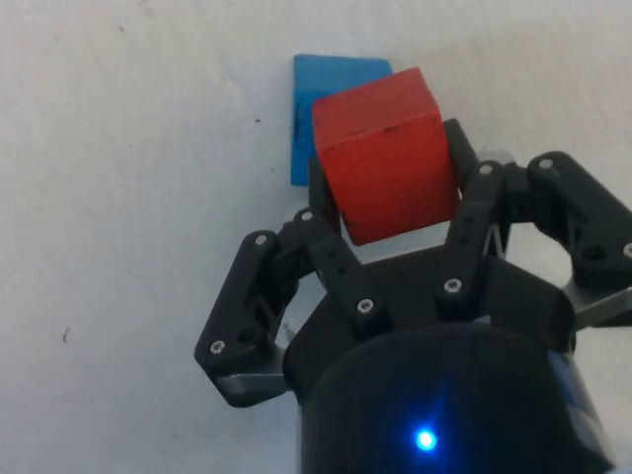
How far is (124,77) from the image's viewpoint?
313 millimetres

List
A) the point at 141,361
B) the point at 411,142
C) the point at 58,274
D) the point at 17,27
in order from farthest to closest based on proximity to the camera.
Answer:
the point at 141,361 → the point at 58,274 → the point at 17,27 → the point at 411,142

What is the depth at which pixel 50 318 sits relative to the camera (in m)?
0.41

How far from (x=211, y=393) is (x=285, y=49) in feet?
0.88

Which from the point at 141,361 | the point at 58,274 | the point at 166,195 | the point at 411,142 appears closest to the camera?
the point at 411,142

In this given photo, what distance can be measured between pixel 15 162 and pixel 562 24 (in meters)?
0.30

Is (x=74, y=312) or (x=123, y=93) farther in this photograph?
(x=74, y=312)

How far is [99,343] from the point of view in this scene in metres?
0.42

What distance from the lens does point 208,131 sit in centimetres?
33.1

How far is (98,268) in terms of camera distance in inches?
15.20

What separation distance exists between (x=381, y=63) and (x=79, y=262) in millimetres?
224

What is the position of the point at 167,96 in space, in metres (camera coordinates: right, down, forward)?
(-0.079, -0.080, 0.319)

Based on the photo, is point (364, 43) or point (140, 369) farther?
point (140, 369)

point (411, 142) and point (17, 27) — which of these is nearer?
point (411, 142)

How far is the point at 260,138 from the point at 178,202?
0.216ft

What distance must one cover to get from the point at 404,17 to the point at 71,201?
0.21 meters

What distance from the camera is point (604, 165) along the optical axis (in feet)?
1.14

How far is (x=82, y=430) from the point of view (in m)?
0.48

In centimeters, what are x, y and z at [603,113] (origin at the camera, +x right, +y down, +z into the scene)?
(15.5, -7.3, 32.8)

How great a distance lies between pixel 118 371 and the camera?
44.2 centimetres

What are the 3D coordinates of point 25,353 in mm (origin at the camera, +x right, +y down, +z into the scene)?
(-208, 75, 430)

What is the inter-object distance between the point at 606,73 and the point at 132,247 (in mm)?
287

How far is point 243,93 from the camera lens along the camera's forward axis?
31.8 centimetres
